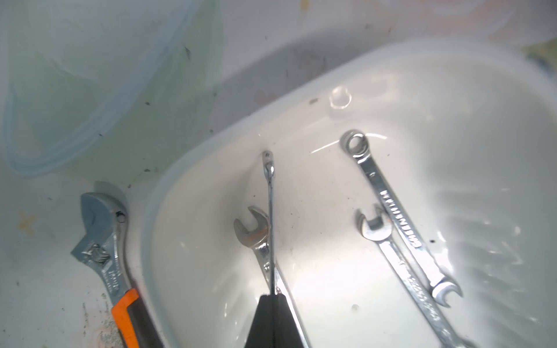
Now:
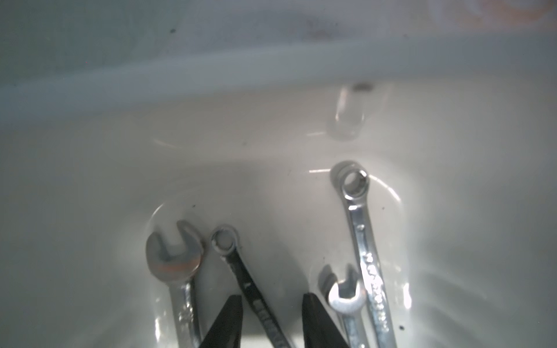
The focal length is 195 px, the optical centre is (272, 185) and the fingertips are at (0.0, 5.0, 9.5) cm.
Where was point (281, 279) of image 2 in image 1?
[325, 229]
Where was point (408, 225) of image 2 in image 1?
[411, 161]
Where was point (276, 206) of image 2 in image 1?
[307, 178]
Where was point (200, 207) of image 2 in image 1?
[258, 195]
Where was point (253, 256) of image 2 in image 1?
[301, 218]
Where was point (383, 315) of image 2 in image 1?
[412, 234]
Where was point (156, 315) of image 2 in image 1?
[249, 271]
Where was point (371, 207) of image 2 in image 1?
[377, 157]
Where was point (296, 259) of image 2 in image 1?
[332, 212]
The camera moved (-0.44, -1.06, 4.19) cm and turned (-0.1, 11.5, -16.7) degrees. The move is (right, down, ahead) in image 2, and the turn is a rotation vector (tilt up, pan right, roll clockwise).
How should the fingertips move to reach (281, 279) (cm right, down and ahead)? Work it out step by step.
In image 1: (325, 229)
Lens distortion: small
Corrected for the turn = (325, 229) rotated by (0.1, -11.5, 16.7) degrees = (271, 235)
Parallax in y = 235 - 279 = -44 px
Pixels from centre = 235 - 185 = 50 px
Depth = (focal length * move down - pixels from centre * move ahead) / parallax = (195 * (-1.06) - 50 * 4.19) / (-44) = (-206.7 - 209.5) / (-44) = -416.2 / (-44) = 9.5 cm
Right of the camera ~ 0.4 cm
Down from the camera ~ 4.3 cm
From the fingertips = (right, down, depth) - fingertips = (0.4, 4.3, 9.5) - (0.0, 5.0, 9.5) = (0.4, -0.7, 0.0) cm
If I closed now, would that point be between the fingertips? yes
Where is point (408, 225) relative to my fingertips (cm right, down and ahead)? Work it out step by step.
In image 1: (411, 161)
Lens distortion: small
Corrected for the turn = (411, 161) rotated by (0.1, -11.5, 16.7) degrees = (360, 195)
Parallax in x = 360 - 408 = -48 px
Pixels from centre = 360 - 272 = 88 px
Depth = (focal length * move right - pixels from centre * move ahead) / parallax = (195 * (-0.44) - 88 * 4.19) / (-48) = (-85.8 - 368.72) / (-48) = -454.52 / (-48) = 9.5 cm
Right of the camera = (x - centre x) * depth / focal length = (408 - 272) * 9.5 / 195 = 6.6 cm
Down from the camera = (y - centre y) * depth / focal length = (225 - 185) * 9.5 / 195 = 1.9 cm
From the fingertips = (right, down, depth) - fingertips = (6.6, 1.9, 9.5) - (0.0, 5.0, 9.5) = (6.6, -3.1, 0.0) cm
If I closed now, would that point be between the fingertips? no
